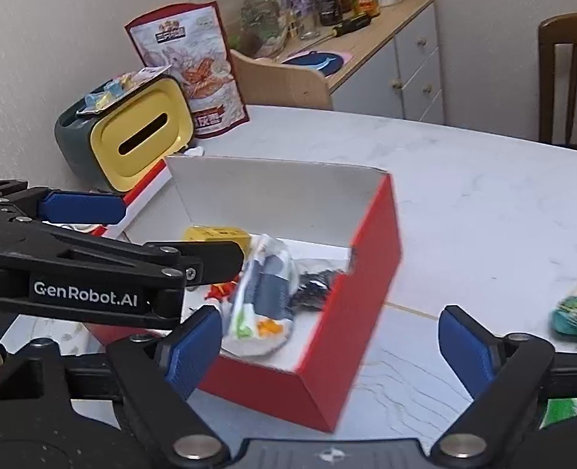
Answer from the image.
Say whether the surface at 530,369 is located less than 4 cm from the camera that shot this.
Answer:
No
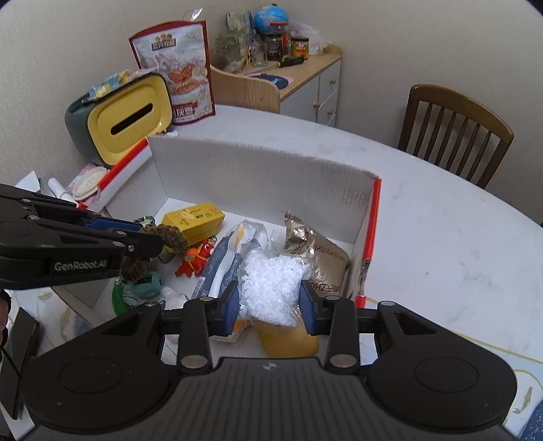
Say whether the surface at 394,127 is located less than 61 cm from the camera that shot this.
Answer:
No
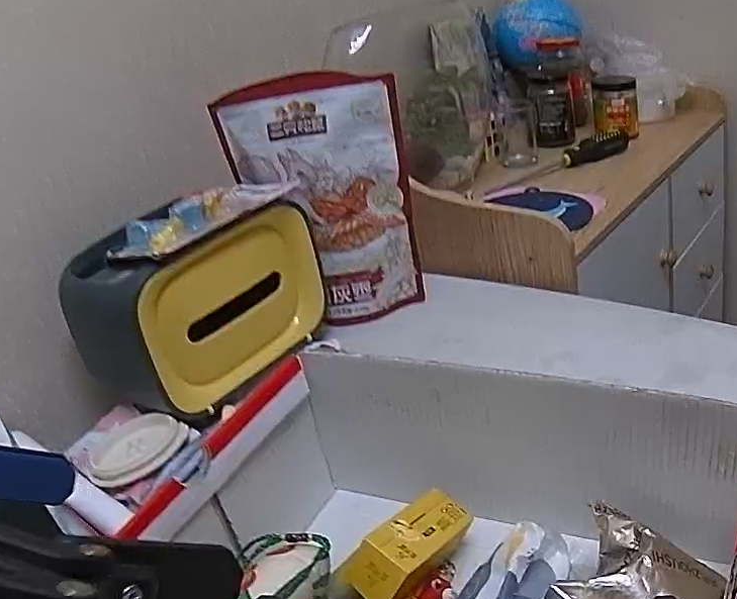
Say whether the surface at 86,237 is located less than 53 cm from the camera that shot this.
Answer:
No
